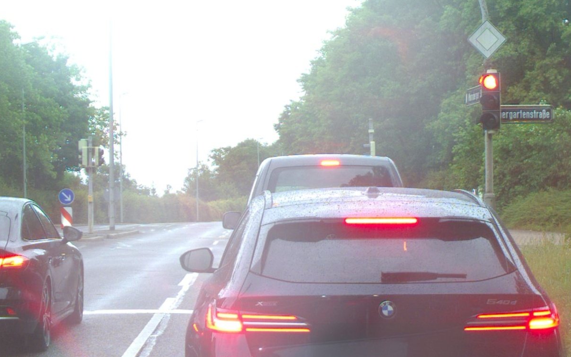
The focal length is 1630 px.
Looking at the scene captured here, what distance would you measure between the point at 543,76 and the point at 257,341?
5418 centimetres

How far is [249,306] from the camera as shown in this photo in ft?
24.2

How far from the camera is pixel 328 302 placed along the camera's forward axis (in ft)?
24.0

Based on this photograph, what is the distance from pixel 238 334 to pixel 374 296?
25.2 inches

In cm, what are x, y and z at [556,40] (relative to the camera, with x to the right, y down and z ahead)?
(1074, -544, 6459)

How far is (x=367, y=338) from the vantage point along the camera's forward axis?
23.9 ft

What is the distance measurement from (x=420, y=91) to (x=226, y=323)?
6111 centimetres

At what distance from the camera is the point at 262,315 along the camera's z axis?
7317mm

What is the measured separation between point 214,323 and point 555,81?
178ft

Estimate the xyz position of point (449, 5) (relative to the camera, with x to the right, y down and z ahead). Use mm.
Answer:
(7025, -7333, 69750)

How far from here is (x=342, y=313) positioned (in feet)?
24.1

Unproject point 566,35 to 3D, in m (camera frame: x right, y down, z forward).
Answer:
(11.08, -5.62, 64.29)

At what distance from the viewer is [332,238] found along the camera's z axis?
7.43 m

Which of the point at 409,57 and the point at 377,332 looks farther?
the point at 409,57

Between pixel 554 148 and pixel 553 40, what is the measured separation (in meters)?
11.1

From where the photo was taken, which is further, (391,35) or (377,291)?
(391,35)

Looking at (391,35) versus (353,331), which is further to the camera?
(391,35)

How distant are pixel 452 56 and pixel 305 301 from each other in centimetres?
6247

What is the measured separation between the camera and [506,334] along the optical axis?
7.32 metres

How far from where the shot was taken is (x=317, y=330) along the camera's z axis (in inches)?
285

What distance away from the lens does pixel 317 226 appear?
7355 millimetres
